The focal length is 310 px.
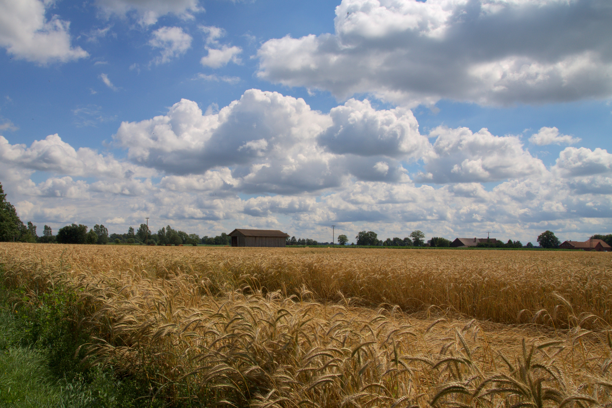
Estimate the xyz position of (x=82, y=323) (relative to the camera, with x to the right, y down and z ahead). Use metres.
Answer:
(-3.08, 1.65, 4.20)

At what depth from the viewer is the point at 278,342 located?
2.33 m

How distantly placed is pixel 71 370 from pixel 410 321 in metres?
4.56

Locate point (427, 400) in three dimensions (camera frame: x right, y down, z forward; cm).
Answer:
(74, 120, 186)

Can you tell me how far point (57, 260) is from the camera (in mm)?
7191

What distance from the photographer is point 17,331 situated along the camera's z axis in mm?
4637

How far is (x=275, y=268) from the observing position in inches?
361

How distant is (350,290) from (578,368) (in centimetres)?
545

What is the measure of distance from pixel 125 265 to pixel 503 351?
339 inches

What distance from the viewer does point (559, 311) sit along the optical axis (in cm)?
597

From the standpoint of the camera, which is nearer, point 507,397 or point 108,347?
point 507,397

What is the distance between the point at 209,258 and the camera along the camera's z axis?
400 inches

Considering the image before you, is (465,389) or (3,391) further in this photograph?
(3,391)

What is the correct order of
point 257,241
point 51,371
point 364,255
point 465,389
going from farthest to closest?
point 257,241 > point 364,255 > point 51,371 > point 465,389

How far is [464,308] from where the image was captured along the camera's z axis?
6.65 m

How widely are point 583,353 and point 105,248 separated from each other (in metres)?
19.5

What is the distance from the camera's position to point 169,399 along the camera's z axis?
2.83 meters

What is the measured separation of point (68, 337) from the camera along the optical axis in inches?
163

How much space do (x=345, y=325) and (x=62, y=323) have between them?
4267 millimetres

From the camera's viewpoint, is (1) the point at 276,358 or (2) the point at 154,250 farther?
(2) the point at 154,250

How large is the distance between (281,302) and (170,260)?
7.29m

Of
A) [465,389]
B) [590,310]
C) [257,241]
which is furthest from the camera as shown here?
[257,241]

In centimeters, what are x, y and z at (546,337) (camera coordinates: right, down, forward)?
(328, 182, 417)
